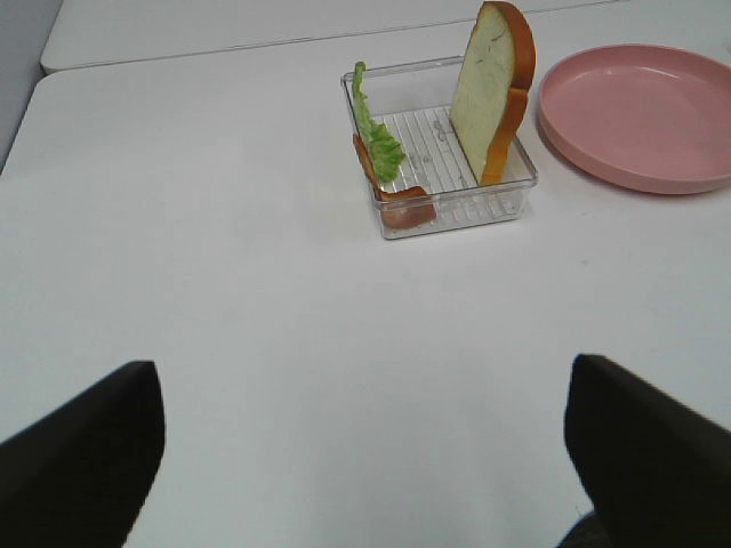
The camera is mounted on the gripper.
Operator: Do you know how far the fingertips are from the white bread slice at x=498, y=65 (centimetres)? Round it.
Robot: 39 cm
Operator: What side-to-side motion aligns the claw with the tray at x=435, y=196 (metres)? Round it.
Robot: right by 0.06 m
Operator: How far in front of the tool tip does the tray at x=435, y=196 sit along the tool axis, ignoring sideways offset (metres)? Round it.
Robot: 0.33 m
